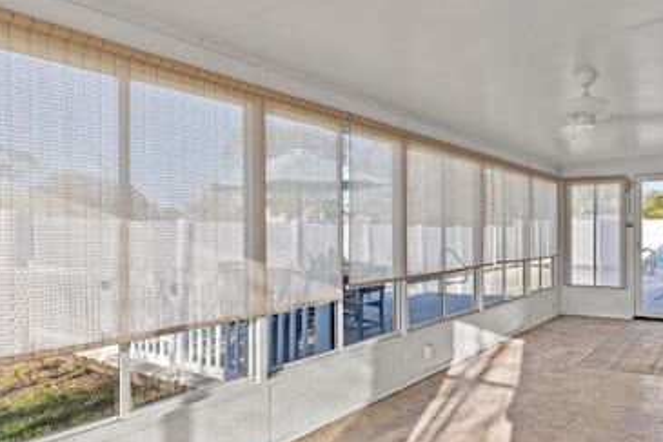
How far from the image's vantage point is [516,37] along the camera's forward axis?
2.49 meters

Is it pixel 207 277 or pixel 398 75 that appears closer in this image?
pixel 207 277

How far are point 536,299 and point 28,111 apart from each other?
241 inches

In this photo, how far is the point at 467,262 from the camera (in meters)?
4.85

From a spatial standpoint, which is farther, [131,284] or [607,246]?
[607,246]

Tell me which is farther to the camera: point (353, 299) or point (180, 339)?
point (353, 299)

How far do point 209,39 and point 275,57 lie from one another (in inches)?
15.1

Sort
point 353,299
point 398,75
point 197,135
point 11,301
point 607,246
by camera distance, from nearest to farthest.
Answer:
point 11,301
point 197,135
point 398,75
point 353,299
point 607,246

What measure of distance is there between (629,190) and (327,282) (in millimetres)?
5472

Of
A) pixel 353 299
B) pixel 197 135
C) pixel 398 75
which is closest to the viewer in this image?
pixel 197 135

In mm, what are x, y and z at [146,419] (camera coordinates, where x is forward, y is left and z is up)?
(2581, 868, -971)

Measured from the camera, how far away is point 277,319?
3.35m

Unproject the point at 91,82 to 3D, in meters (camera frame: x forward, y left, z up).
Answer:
(2.39, 1.00, 0.59)

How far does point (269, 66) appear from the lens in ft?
10.4

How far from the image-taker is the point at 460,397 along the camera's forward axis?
3.82m

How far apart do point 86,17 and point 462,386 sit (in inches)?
142

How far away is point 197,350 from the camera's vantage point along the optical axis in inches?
115

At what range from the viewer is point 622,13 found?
2111 millimetres

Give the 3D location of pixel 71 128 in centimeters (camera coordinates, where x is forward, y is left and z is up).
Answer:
(232, 105, 38)

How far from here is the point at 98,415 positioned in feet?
8.32

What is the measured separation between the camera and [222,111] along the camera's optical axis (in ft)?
9.38

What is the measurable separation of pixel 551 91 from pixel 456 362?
109 inches

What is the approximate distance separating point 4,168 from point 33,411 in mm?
1082
